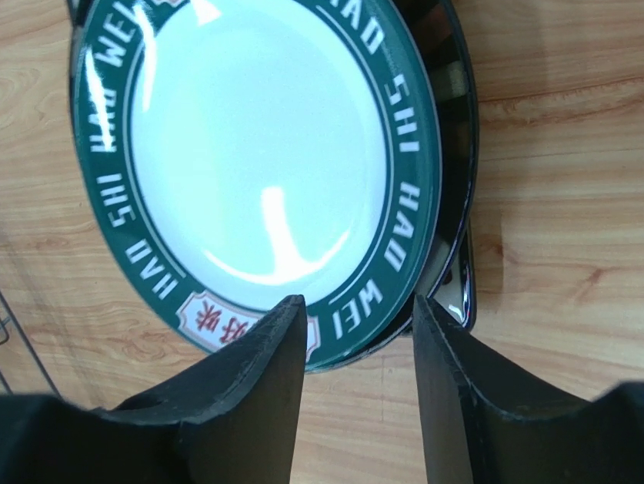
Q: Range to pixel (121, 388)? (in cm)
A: ~39.9 cm
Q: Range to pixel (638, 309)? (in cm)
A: ~18.9 cm
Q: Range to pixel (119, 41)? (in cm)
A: ~24.8 cm
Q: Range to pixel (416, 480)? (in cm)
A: ~27.2 cm
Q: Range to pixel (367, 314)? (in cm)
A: ~20.8 cm
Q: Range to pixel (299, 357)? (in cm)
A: ~12.8 cm
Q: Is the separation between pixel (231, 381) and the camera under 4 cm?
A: no
